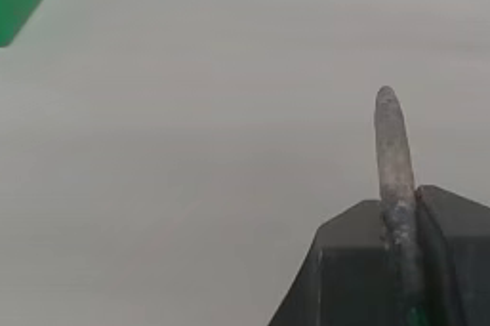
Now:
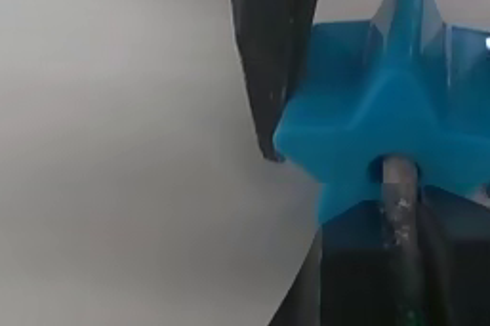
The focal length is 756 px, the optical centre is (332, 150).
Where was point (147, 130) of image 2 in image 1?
[252, 176]
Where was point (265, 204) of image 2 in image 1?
hidden
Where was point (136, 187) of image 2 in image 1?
[248, 224]
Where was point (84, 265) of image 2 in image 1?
[212, 287]
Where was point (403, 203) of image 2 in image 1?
on the gripper
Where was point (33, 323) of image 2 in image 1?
out of view
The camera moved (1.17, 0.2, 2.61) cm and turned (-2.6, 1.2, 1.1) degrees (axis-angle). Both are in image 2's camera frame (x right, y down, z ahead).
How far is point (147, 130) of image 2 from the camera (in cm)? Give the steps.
Same point in image 1: (252, 176)
Lens distortion: small
Without the rotation = (252, 176) rotated by (2.6, -1.2, -1.1) degrees = (236, 143)
Disparity in x = 236 - 147 = 89 px
Pixels from centre = 236 - 332 = -96 px
Depth = (focal length * move right - pixels from centre * move ahead) / disparity = (756 * 1.17 - (-96) * 2.61) / 89 = (884.52 - (-250.56)) / 89 = 1135.08 / 89 = 12.8 cm
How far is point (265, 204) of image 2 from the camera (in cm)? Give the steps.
Same point in image 1: hidden, so can't triangulate
Estimated depth: about 11.5 cm
